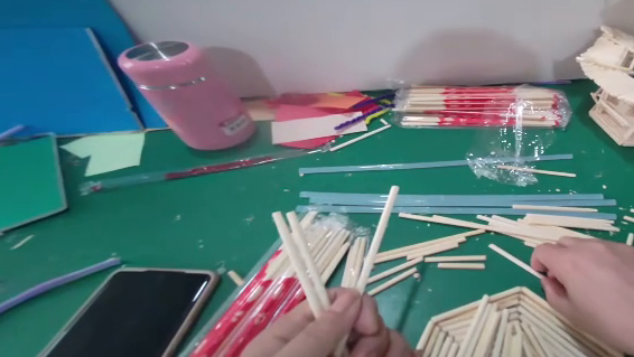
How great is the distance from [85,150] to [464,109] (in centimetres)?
42.2

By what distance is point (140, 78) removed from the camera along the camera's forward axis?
0.375 m

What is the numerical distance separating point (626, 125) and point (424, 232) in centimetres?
28.3

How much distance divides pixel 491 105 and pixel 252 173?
0.286 metres

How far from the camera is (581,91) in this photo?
16.36 inches

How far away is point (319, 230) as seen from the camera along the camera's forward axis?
1.123 ft

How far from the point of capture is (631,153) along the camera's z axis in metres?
0.324

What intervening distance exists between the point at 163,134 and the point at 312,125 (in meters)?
0.174

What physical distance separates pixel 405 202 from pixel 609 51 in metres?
0.348

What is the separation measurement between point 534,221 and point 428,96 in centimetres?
23.8

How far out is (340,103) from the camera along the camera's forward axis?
473mm

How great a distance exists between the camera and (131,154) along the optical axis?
491 mm

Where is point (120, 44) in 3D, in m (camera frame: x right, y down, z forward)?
(-0.192, -0.185, 0.431)

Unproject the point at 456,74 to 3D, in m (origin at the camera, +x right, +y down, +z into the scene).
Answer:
(0.172, -0.178, 0.426)

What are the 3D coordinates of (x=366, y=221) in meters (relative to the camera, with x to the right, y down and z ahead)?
(0.044, 0.052, 0.346)

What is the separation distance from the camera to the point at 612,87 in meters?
0.278

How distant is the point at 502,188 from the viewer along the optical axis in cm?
33.4

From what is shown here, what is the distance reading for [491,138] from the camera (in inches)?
14.31
